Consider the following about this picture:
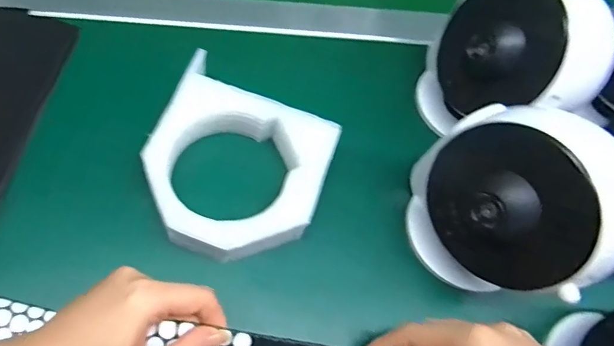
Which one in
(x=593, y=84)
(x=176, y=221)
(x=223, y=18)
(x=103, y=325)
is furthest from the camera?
(x=223, y=18)

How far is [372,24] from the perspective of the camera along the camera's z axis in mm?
457

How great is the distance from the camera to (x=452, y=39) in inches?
14.53

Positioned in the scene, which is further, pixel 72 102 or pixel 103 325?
pixel 72 102

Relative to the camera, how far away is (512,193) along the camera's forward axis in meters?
0.280

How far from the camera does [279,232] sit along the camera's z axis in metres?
0.300

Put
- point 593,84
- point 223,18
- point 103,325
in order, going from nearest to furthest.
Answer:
point 103,325 → point 593,84 → point 223,18

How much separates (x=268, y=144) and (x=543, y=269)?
19.6 centimetres

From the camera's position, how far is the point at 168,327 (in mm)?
244

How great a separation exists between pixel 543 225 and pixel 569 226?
0.041 feet

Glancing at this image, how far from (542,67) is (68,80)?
34.8cm

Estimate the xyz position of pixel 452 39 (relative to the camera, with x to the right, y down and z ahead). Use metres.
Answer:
(0.108, -0.103, 0.369)

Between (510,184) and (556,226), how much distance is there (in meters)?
0.032

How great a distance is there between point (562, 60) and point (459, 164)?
8.7cm

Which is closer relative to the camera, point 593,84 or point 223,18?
point 593,84

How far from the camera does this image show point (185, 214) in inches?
11.26

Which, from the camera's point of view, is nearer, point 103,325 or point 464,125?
point 103,325

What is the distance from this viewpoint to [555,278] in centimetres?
26.9

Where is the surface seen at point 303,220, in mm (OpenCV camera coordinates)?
(-5, 32, 307)

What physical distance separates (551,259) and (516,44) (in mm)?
143

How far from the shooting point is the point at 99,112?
0.361 meters

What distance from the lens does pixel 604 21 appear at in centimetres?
31.9

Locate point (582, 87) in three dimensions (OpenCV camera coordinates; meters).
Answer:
(0.175, -0.056, 0.328)
